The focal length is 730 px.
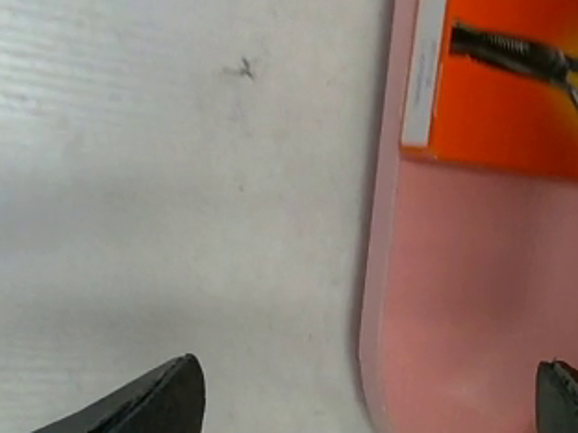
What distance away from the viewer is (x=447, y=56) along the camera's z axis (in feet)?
0.88

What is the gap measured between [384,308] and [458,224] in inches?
1.94

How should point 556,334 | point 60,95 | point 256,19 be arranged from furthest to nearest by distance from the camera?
point 556,334 > point 256,19 > point 60,95

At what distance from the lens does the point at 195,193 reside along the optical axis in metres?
0.29

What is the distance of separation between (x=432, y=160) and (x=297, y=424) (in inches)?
5.09

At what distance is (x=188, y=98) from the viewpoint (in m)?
0.28

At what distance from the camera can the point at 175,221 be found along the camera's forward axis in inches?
11.22

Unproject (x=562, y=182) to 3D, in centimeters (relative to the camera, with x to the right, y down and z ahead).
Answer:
(12.9, -1.7, 33.4)

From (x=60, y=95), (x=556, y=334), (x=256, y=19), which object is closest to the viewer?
(x=60, y=95)

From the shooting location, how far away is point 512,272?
326 millimetres

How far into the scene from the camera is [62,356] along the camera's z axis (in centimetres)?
27.2

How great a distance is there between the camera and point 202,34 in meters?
0.28

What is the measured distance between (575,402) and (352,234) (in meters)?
0.21

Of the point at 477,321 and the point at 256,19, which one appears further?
the point at 477,321

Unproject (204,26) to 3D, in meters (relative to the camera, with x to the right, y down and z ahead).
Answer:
(-0.030, -0.069, 0.283)

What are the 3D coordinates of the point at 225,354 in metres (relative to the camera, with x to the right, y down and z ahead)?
(-0.025, 0.056, 0.298)

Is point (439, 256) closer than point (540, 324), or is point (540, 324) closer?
point (439, 256)

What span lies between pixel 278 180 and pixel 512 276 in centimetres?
11.7

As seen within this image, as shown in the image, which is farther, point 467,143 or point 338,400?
point 338,400

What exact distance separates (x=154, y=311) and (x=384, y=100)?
13.0cm

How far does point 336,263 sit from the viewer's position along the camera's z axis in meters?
0.32

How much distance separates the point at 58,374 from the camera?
0.893ft

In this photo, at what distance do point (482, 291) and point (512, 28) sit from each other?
0.371 feet
